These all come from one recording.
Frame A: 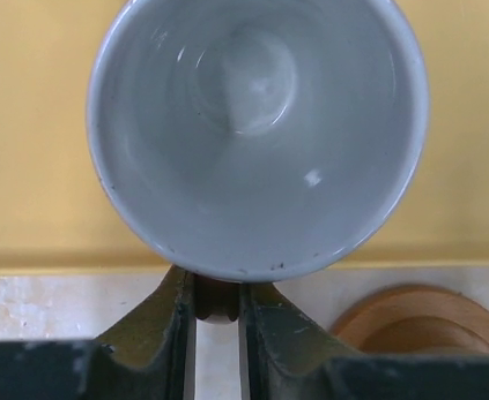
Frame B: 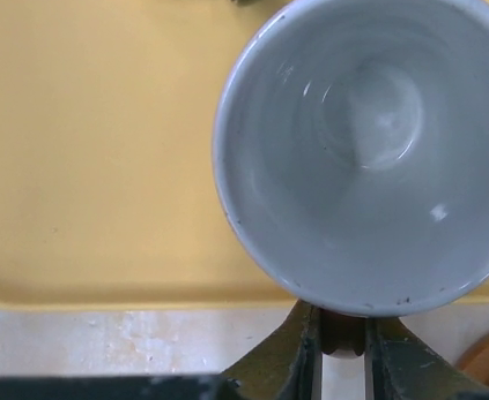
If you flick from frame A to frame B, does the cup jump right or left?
Right.
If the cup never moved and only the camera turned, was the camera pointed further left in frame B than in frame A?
Yes.
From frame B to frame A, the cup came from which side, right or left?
Right.
